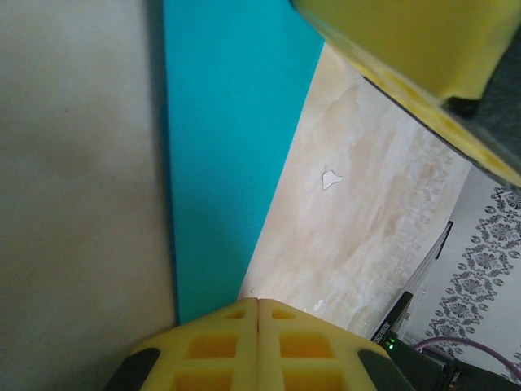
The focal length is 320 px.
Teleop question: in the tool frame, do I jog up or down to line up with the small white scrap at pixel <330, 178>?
Up.
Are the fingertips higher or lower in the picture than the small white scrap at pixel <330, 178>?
Lower.
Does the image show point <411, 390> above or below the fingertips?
Below.
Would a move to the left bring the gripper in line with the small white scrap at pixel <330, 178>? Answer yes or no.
No.
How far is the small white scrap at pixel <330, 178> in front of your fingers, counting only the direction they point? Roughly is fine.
0.03 m.
